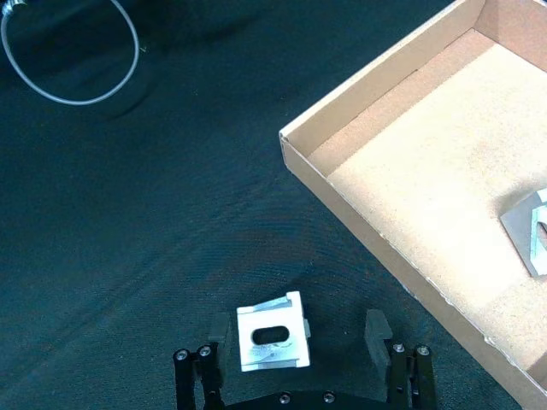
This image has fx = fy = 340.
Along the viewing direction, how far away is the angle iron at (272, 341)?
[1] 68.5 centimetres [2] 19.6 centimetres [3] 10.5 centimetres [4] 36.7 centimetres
[2]
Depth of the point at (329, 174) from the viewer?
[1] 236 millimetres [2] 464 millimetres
[1]
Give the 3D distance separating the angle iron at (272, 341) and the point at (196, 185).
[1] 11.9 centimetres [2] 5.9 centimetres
[1]
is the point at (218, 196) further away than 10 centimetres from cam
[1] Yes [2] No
[1]
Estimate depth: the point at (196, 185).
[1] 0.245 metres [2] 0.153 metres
[1]
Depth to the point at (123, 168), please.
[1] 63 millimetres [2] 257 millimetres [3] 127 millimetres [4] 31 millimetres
[2]
